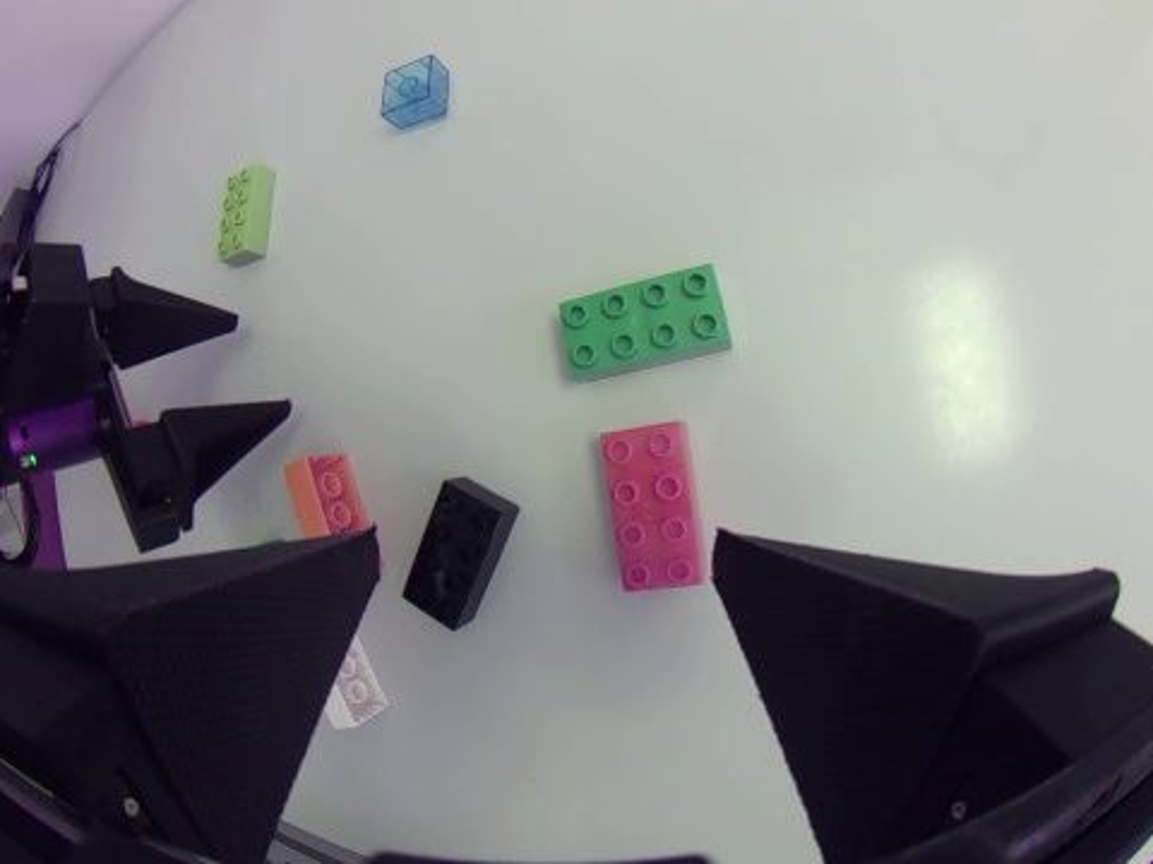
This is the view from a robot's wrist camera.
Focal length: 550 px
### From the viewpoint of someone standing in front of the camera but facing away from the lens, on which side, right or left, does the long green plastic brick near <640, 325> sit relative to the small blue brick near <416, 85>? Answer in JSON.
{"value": "right"}

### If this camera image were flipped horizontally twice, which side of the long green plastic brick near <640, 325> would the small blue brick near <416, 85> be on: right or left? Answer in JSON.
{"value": "left"}

